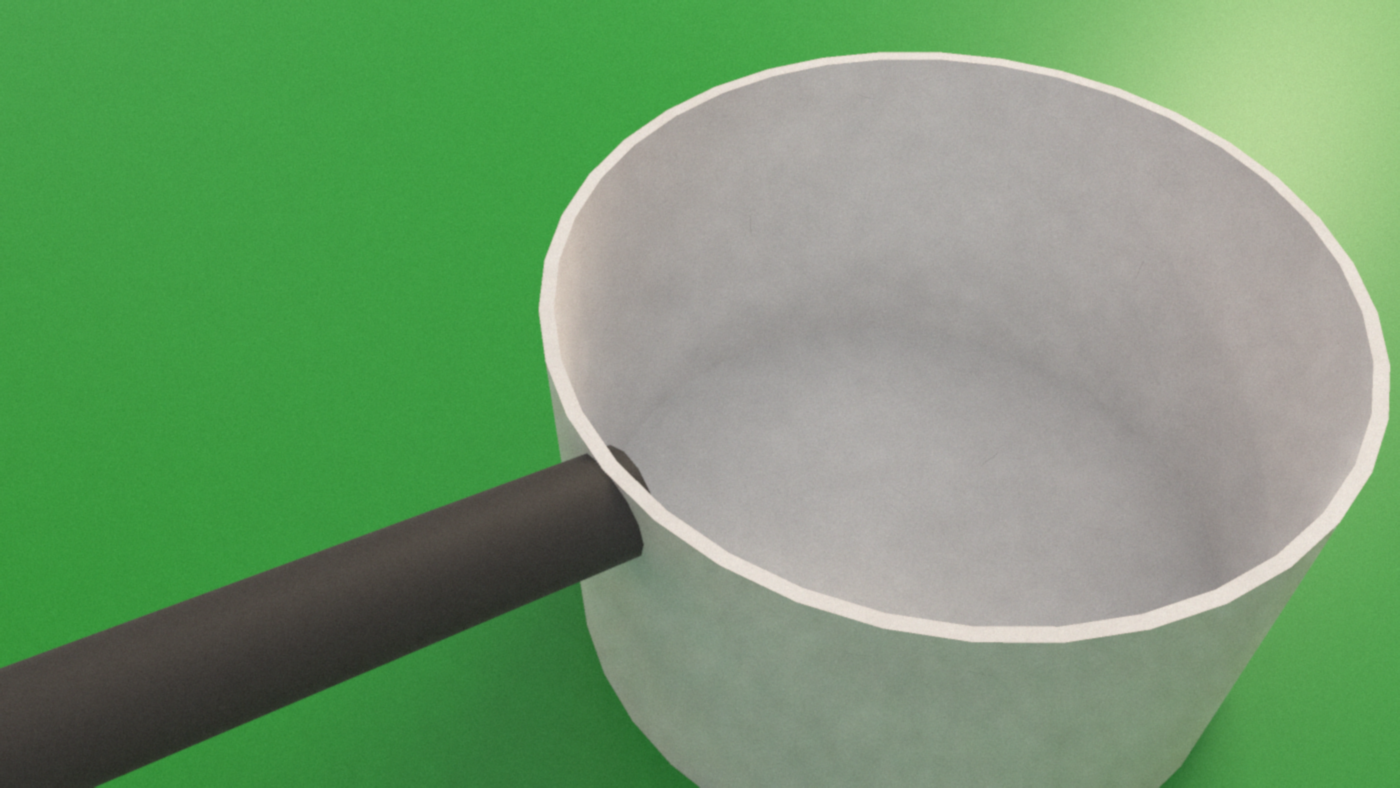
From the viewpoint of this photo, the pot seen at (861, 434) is 368 millimeters away.
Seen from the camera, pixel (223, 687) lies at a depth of 202 millimeters.
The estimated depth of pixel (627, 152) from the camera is 305 millimeters.
